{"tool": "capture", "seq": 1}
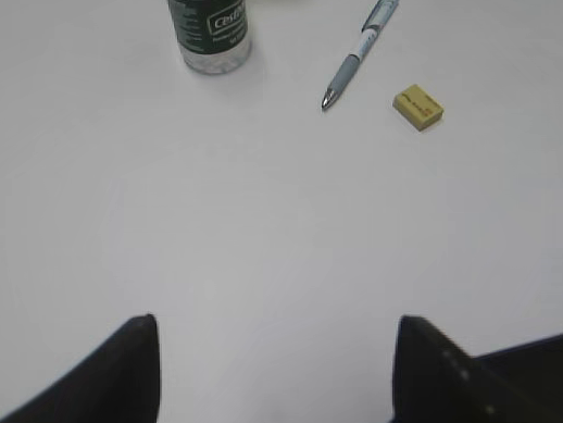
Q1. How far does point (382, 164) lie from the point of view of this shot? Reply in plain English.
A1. About 39 centimetres from the camera.

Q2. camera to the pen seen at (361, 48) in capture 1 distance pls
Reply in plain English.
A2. 44 centimetres.

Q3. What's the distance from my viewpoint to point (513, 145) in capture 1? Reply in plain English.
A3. Roughly 40 centimetres from the viewpoint.

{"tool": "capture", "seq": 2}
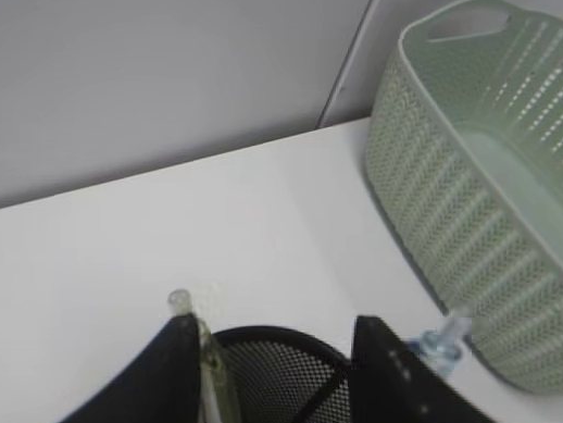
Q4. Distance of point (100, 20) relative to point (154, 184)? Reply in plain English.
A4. I get 11 centimetres.

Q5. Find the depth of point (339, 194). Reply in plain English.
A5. I'd say 33 centimetres.

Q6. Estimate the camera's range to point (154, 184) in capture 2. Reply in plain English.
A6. Somewhere near 30 centimetres.

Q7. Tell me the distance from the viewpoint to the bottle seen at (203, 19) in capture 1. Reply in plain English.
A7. Roughly 38 centimetres.

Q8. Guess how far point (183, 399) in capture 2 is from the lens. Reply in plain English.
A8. 10 centimetres or so.

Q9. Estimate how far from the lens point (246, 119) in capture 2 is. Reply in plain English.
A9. Point (246, 119) in capture 2 sits about 33 centimetres away.

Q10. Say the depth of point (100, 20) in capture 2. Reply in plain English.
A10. Somewhere near 22 centimetres.

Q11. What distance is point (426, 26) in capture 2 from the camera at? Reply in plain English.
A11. That's 29 centimetres.

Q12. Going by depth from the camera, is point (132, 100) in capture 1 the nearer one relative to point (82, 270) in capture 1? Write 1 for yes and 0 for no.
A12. 0

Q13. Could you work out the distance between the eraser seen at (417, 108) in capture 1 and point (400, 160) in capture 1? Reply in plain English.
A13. Best guess: 4 centimetres.

